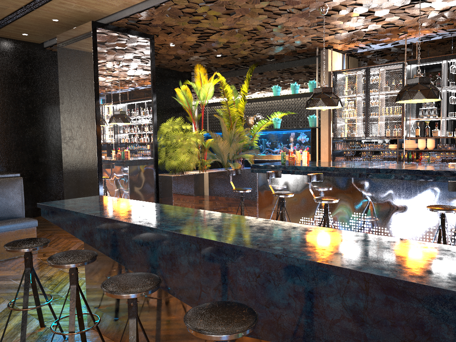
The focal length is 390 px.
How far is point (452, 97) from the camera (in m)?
7.381
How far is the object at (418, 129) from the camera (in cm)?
795.5
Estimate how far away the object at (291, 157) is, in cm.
664.1
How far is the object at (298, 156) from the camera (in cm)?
664.2
